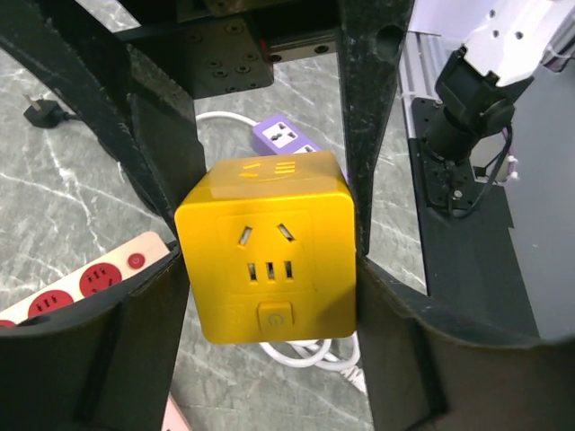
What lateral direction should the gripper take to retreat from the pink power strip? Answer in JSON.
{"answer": "right"}
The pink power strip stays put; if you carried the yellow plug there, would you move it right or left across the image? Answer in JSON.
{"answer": "left"}
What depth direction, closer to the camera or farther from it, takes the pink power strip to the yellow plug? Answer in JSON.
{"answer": "closer"}
